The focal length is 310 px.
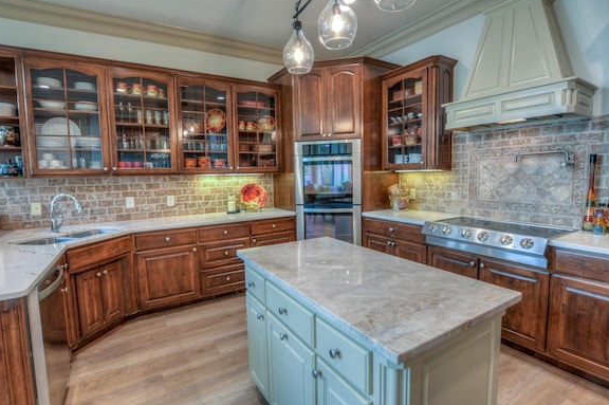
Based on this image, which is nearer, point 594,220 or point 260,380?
point 260,380

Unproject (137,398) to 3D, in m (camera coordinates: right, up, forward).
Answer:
(-1.06, -1.25, 2.00)

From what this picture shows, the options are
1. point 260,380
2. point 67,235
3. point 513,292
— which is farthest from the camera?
point 67,235

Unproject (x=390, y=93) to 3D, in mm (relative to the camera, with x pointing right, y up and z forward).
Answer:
(1005, 1271, 3606)

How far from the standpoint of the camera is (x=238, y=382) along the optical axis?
212 cm

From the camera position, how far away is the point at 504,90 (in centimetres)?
246

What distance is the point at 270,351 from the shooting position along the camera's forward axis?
1.70 meters

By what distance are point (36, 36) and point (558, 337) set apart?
5038 mm

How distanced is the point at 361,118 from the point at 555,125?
1.76m

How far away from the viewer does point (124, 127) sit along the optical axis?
126 inches

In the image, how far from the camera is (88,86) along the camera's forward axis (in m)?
2.97

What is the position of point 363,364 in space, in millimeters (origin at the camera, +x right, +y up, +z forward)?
(195, -536, 1031)

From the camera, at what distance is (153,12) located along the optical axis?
3086mm

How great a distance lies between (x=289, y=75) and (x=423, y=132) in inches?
68.6

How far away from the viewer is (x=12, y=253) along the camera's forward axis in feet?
6.78

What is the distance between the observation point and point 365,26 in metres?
3.54

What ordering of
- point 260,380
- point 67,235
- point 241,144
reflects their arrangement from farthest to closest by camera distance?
point 241,144 > point 67,235 > point 260,380

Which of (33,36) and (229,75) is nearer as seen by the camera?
(33,36)

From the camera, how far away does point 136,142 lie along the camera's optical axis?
324cm

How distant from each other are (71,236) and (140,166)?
898mm

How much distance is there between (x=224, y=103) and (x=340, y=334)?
3.23 m

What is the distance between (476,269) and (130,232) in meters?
3.09

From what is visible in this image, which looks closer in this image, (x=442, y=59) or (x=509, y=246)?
(x=509, y=246)
